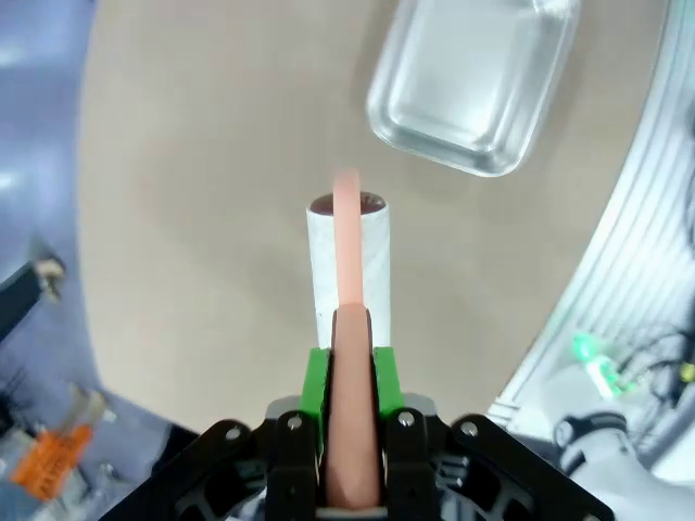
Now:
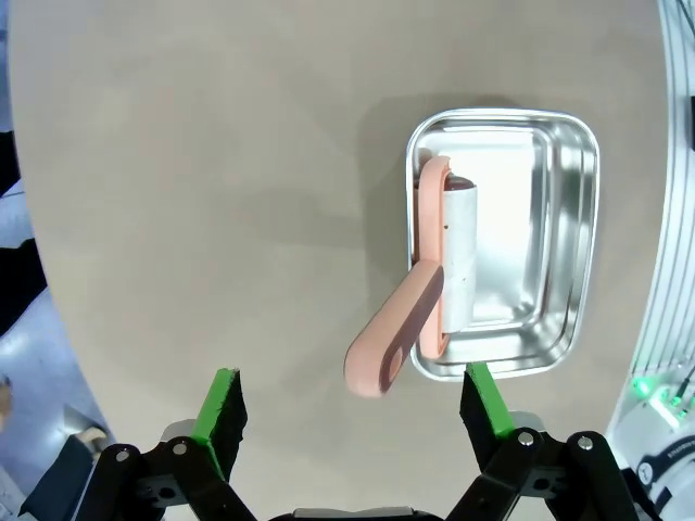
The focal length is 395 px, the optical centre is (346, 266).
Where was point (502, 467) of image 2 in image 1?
on the gripper
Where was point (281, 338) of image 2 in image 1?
[265, 95]
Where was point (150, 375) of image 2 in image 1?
[139, 113]
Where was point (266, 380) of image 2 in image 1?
[237, 135]
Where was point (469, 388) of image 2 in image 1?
on the gripper
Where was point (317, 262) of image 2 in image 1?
[320, 35]
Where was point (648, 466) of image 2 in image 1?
[568, 426]
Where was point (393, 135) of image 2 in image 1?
out of view
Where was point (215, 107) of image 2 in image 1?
out of view
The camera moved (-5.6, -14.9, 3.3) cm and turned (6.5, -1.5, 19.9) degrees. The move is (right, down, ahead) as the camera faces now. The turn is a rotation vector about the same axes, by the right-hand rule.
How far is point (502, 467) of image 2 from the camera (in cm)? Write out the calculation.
Same point in image 1: it moves with the camera, so can't triangulate
Depth: about 8.2 cm
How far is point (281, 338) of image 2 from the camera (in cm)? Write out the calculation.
Same point in image 1: (265, 95)
Lens distortion: too large to triangulate
Depth: about 32.8 cm
